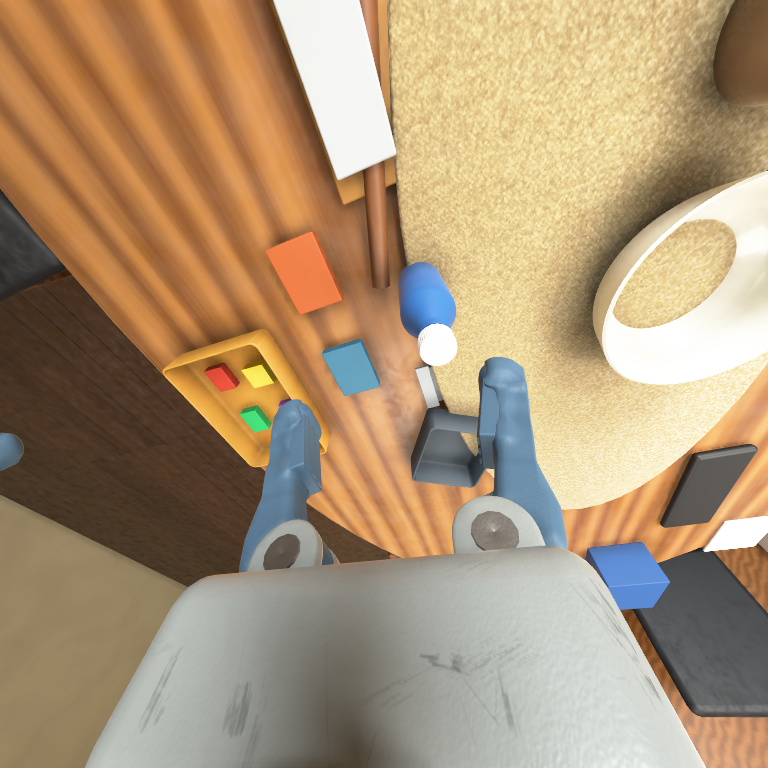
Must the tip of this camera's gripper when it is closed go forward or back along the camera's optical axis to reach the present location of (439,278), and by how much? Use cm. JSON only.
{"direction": "forward", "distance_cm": 14.7}

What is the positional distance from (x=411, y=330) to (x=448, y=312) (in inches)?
1.37

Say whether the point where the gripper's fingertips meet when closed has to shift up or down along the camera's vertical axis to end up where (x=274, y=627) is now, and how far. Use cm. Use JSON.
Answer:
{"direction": "down", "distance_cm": 3.0}

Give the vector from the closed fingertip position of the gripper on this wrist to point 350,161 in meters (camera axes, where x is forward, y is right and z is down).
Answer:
(0.130, -0.035, -0.212)

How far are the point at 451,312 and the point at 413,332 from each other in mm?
36

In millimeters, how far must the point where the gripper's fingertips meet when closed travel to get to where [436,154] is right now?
262

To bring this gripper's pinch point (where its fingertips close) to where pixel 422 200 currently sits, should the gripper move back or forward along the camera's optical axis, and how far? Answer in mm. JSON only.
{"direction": "forward", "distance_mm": 155}

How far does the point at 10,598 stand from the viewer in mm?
2020

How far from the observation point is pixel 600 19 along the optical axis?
0.208 m

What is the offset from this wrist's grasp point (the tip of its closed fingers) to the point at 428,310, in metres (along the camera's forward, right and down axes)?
(0.102, 0.032, -0.067)

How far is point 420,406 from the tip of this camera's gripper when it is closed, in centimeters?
33.9

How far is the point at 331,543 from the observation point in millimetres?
2461

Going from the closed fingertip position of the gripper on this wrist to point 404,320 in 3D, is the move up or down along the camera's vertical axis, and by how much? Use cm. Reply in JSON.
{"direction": "up", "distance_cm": 6.4}

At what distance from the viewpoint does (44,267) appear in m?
0.650

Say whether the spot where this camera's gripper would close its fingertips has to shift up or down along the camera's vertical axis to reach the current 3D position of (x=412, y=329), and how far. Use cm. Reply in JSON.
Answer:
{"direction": "up", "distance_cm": 5.4}

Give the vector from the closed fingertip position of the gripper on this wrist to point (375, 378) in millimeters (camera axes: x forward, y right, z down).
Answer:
(283, -17, -15)

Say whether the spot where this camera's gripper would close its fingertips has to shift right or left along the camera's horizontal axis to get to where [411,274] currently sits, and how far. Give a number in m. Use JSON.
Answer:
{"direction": "right", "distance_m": 0.024}

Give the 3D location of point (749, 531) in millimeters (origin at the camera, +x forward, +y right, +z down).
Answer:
(659, 879, 355)

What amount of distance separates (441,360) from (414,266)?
0.148 m

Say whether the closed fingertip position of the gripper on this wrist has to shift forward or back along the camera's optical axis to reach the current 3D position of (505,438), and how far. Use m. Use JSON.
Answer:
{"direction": "back", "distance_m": 0.044}
